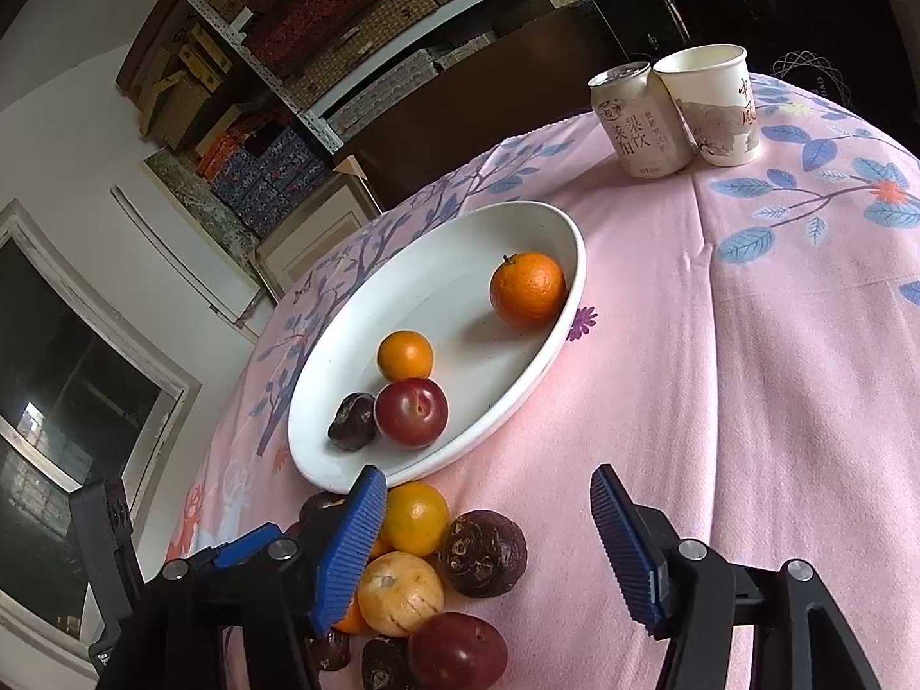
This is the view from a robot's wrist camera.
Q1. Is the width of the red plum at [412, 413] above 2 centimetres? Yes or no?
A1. Yes

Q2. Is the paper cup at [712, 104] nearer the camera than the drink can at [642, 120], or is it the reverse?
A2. The paper cup

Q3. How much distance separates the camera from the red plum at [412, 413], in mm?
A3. Approx. 202 millimetres

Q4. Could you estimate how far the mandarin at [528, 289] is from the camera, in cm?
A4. Approx. 21 centimetres

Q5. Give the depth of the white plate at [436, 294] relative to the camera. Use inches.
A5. Approx. 13 inches

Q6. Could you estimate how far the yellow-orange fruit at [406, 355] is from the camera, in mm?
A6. Approx. 246 millimetres

